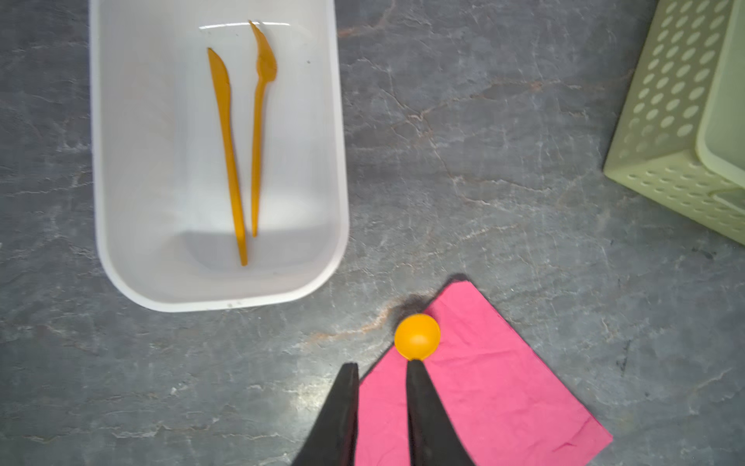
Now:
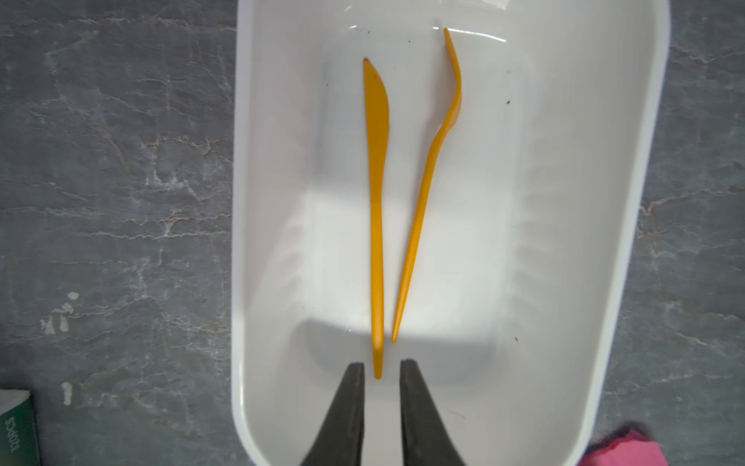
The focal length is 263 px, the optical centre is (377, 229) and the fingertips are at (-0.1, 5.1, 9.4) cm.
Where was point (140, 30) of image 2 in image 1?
[54, 51]
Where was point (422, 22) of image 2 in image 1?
[241, 21]
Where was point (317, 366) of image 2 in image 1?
[199, 263]
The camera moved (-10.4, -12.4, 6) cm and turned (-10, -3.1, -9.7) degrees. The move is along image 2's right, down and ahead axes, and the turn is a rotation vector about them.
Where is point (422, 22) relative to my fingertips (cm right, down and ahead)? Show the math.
Match in image 1: (241, 21)
Lens distortion: small
Without the rotation = (241, 21) rotated by (10, 3.1, 9.7) degrees = (282, -83)
Shift in x = 282 − 422 = -140 px
Pixels from centre = 282 − 377 = -95 px
Depth = (focal length × move right − pixels from centre × move ahead) ÷ shift = (263 × (-10.4) − (-95) × 6) ÷ (-140) = (-2735.2 − (-570)) ÷ (-140) = -2165.2 ÷ (-140) = 15.5 cm
Right of the camera ≈ 2.7 cm
Down from the camera ≈ -11.4 cm
Offset = (right, down, depth) − fingertips = (2.7, -11.4, 15.5) − (-0.1, 5.1, 9.4) = (2.8, -16.5, 6.1) cm
If I closed now, would that point be between the fingertips? no
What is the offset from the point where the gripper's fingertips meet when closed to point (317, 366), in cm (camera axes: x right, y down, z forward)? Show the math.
Match in image 1: (199, 263)
Lens distortion: small
Without the rotation = (199, 263) rotated by (10, 3.1, 9.7) degrees = (219, 188)
Shift in y = 188 − 366 = -178 px
Pixels from centre = 188 − 229 = -41 px
Depth = (focal length × move down − pixels from centre × move ahead) ÷ shift = (263 × (-12.4) − (-41) × 6) ÷ (-178) = (-3261.2 − (-246)) ÷ (-178) = -3015.2 ÷ (-178) = 16.9 cm
Right of the camera ≈ -3.8 cm
Down from the camera ≈ 8.3 cm
Offset = (right, down, depth) − fingertips = (-3.8, 8.3, 16.9) − (-0.1, 5.1, 9.4) = (-3.7, 3.2, 7.5) cm
If I closed now, would that point be between the fingertips? no
